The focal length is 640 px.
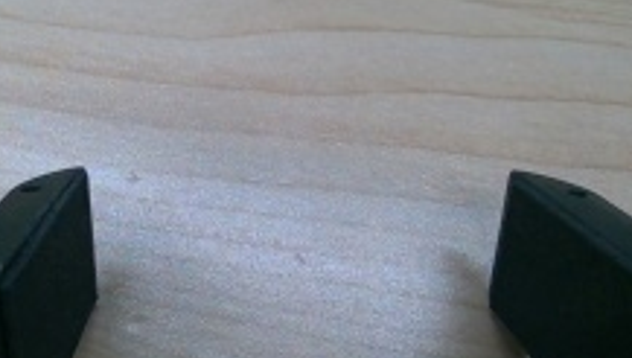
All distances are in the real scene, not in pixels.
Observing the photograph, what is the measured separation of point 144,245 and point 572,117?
8.4 cm

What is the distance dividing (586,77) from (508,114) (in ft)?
0.065

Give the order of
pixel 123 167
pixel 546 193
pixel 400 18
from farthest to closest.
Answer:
1. pixel 400 18
2. pixel 123 167
3. pixel 546 193

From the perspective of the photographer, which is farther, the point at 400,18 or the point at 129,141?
the point at 400,18

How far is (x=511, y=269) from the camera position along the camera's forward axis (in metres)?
0.090

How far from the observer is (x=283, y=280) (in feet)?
0.344

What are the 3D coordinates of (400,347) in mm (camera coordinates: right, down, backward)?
(13, 27, -101)

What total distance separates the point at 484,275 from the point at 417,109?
35 mm

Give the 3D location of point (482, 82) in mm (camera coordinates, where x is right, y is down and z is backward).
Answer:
(32, -19, -130)

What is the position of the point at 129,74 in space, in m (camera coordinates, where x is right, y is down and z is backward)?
(-0.037, -0.021, -0.123)

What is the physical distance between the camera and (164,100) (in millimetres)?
121

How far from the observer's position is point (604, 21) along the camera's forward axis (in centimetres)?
14.1

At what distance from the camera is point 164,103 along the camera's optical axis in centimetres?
12.0

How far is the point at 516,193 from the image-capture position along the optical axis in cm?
8.8

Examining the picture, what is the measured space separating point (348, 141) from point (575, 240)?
0.168 ft

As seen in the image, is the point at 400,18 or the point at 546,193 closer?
the point at 546,193

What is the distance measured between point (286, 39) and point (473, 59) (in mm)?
38

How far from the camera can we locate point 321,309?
103 mm

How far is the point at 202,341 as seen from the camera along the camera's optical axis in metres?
0.099

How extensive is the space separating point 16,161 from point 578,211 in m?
0.092

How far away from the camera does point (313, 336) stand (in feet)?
0.331

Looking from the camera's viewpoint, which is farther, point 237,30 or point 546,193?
point 237,30

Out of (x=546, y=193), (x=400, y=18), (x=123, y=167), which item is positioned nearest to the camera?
(x=546, y=193)
